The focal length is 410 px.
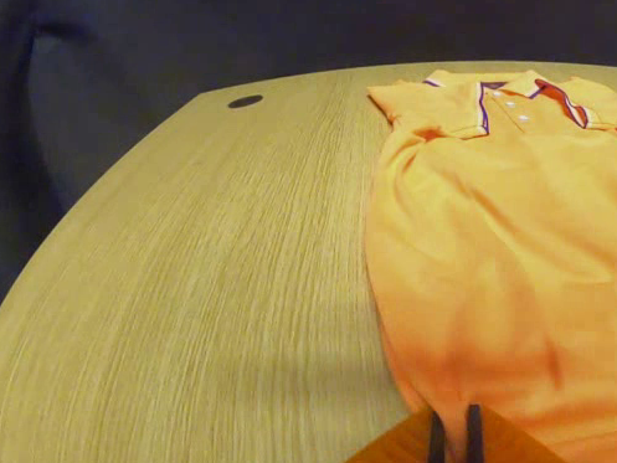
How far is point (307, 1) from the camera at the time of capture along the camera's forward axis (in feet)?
1.98

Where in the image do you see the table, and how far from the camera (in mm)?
[195,292], 252 mm

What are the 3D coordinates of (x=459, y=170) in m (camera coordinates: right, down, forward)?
(0.114, -0.055, 0.286)

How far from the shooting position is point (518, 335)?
0.515 feet

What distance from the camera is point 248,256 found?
26.9 cm

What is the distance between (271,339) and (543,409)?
0.14m

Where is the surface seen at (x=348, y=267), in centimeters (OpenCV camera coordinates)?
(2.3, 2.4, 23.7)

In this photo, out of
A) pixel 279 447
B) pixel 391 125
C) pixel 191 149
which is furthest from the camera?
pixel 191 149

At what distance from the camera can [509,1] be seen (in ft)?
1.71

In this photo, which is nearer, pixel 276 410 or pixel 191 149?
pixel 276 410

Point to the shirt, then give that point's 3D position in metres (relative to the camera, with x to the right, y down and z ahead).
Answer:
[580,292], at (0.137, 0.036, 0.166)

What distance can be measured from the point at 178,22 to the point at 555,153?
723 millimetres

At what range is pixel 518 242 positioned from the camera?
0.684 feet

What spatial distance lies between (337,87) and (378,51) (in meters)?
0.16

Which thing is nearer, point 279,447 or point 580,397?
point 580,397

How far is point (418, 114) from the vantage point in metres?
0.37

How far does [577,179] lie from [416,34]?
506mm

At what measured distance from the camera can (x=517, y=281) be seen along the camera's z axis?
18.3 centimetres

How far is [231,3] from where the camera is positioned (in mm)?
622
